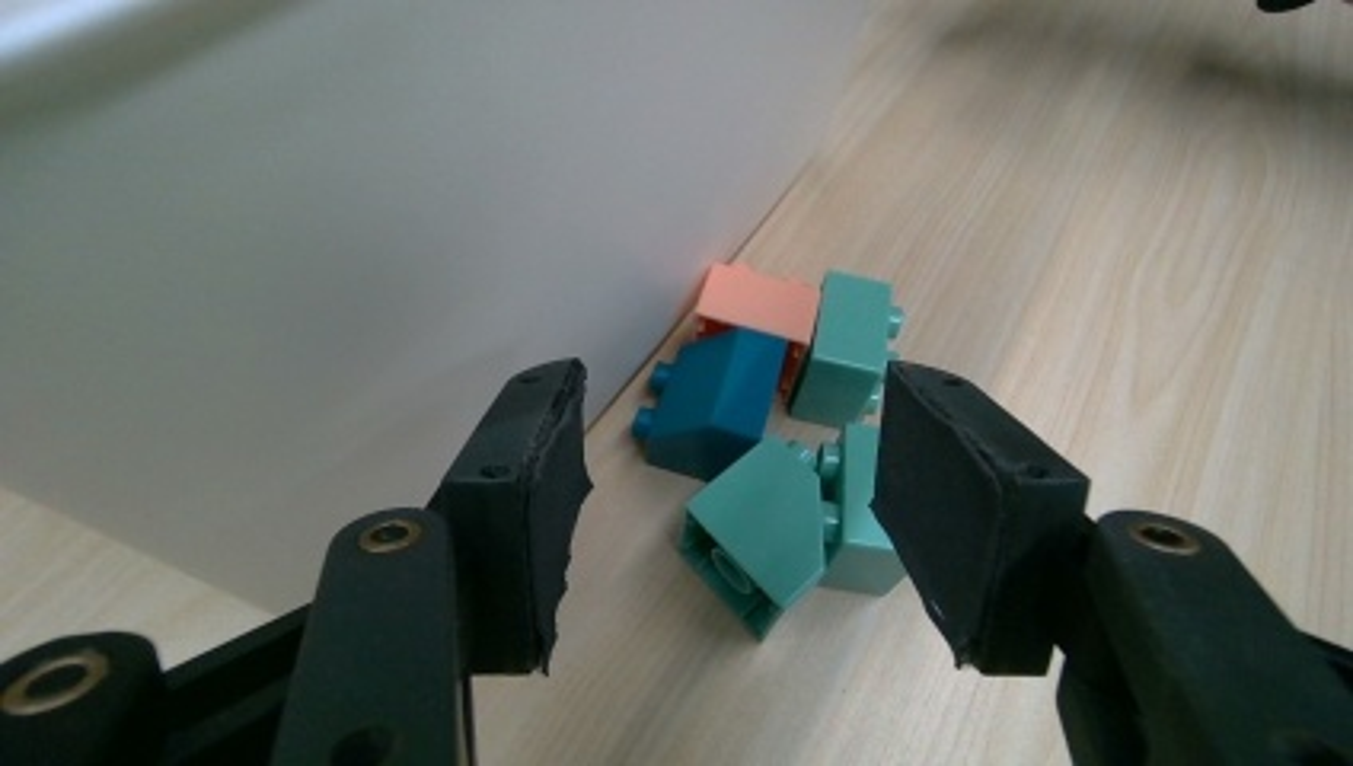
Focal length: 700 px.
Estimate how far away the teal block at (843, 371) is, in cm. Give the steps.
Real span ≈ 4.2 cm
Opposite edges: (829, 424), (870, 279)
Span in pixels = √((870 - 829)² + (424 - 279)²) = 151 px
Depth = focal length × real span / span in pixels = 700 × 4.2 / 151 = 19.5 cm
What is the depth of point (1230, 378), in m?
0.221
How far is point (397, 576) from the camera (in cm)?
6.3
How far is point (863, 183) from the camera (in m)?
0.263
